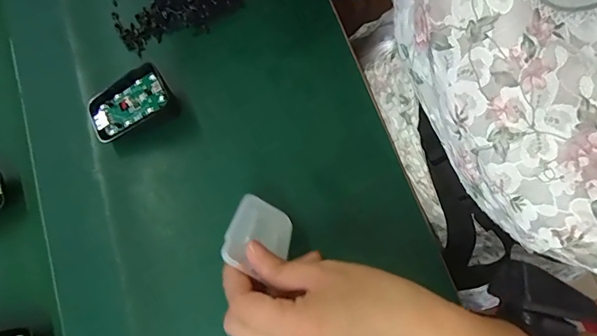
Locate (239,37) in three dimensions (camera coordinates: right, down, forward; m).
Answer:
(-0.057, -0.127, 0.399)

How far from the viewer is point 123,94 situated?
342 mm

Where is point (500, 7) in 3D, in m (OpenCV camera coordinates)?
(0.103, -0.082, 0.210)

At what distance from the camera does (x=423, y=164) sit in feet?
1.141

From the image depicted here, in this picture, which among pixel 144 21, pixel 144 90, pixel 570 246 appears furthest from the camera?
pixel 144 21

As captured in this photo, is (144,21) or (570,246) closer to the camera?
(570,246)

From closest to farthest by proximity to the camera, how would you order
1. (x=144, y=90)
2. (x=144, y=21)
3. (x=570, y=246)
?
(x=570, y=246) → (x=144, y=90) → (x=144, y=21)

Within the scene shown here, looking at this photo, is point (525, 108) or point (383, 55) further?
point (383, 55)

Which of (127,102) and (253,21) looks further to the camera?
(253,21)

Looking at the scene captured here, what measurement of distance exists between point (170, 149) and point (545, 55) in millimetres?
305

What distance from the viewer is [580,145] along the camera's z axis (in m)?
0.190

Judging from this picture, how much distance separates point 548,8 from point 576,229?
103 mm

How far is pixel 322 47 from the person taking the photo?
429 millimetres

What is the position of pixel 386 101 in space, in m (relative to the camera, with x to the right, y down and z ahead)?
(0.079, -0.060, 0.372)

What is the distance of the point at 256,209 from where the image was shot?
0.297m

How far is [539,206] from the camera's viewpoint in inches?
7.98

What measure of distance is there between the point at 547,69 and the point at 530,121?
26mm

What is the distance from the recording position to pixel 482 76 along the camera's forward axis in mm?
213

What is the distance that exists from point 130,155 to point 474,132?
0.286m

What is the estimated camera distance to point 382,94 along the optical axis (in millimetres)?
377

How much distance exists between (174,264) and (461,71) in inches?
11.44

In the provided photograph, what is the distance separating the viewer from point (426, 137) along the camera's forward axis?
13.61 inches

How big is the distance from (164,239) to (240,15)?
0.222m
